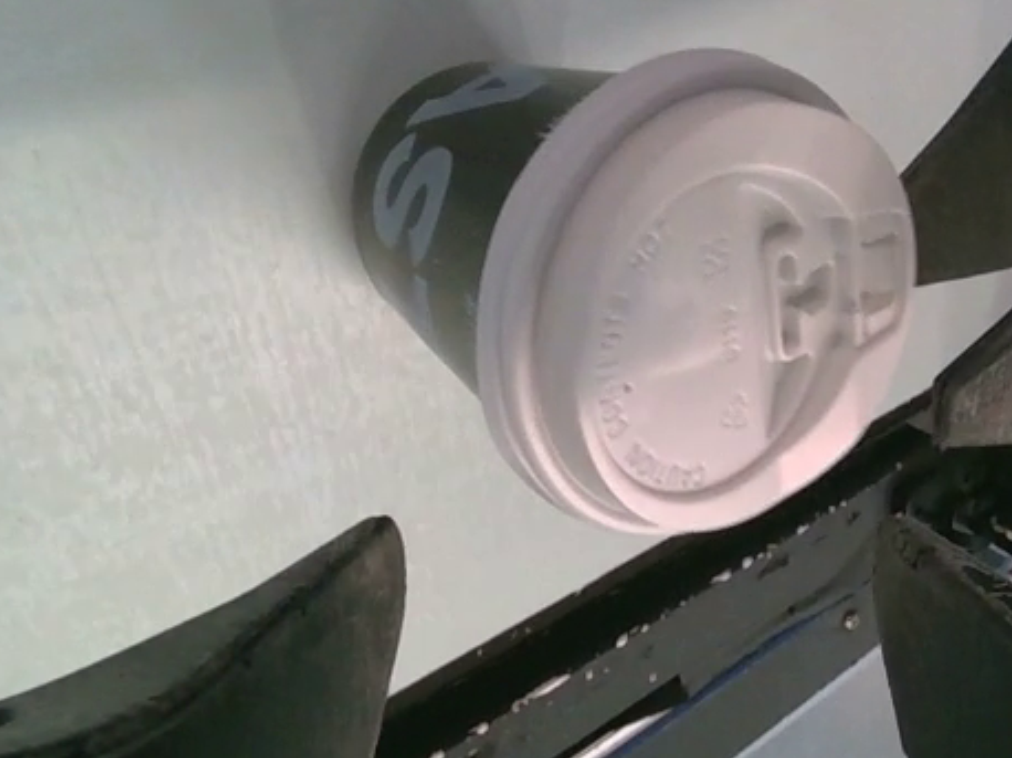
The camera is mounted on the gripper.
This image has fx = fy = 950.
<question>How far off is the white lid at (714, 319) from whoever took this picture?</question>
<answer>approx. 16.3 centimeters</answer>
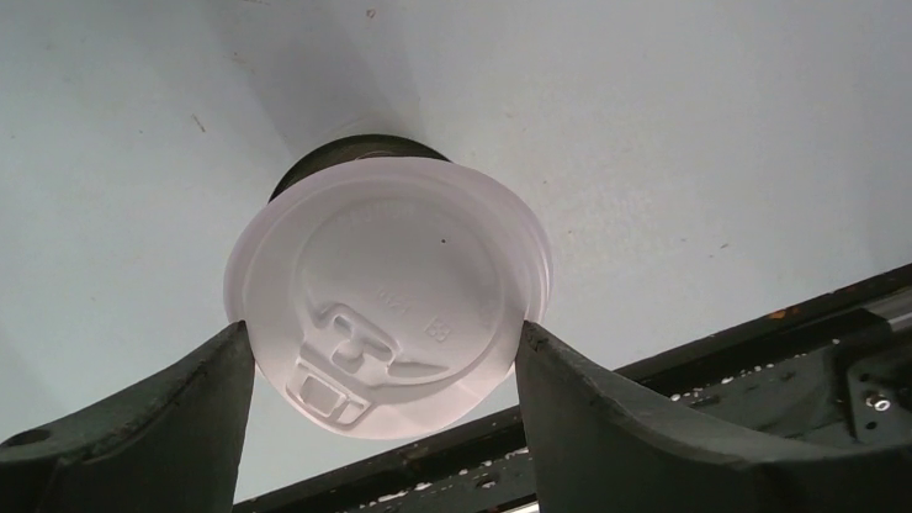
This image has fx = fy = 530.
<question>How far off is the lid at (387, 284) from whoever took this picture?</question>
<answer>approx. 14.3 centimeters</answer>
